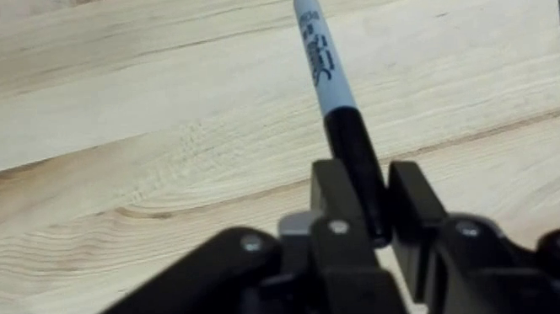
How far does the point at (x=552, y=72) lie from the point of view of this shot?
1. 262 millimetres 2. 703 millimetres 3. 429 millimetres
3
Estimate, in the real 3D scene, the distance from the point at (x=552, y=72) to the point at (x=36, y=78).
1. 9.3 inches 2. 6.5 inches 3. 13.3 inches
3
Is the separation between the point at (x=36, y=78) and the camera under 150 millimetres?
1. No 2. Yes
1
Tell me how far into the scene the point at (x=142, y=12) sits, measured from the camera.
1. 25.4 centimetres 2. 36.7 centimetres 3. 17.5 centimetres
2
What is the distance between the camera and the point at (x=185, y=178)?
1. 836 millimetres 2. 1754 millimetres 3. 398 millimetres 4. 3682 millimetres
3
